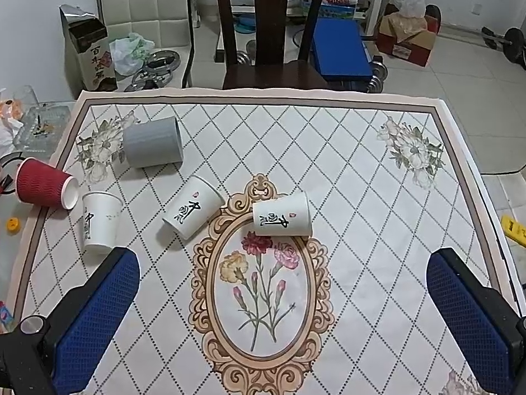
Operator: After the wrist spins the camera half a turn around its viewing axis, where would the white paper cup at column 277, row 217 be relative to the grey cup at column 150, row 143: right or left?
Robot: left
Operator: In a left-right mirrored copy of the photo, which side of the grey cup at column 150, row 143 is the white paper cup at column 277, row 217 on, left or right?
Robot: left
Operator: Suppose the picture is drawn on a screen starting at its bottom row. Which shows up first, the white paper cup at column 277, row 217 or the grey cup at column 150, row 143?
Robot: the white paper cup
